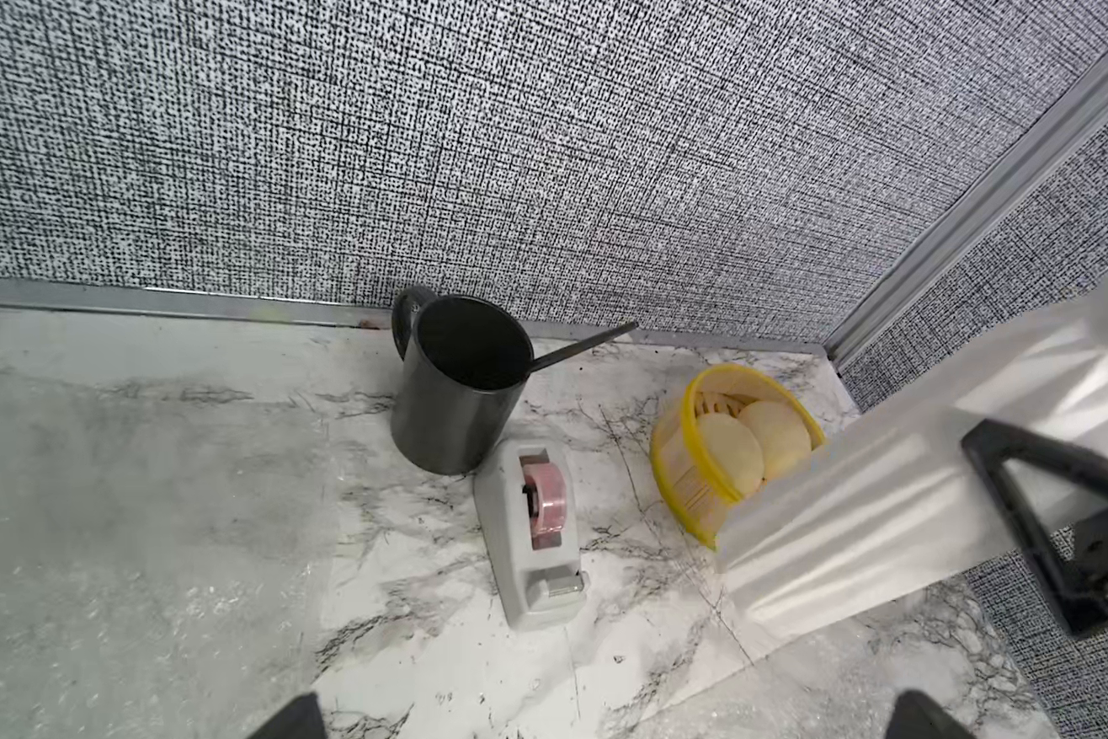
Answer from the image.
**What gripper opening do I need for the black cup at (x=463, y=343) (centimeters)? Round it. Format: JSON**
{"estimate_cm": 8}

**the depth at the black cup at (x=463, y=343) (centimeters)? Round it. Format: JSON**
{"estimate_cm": 40}

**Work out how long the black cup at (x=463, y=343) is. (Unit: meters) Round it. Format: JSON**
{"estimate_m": 0.12}

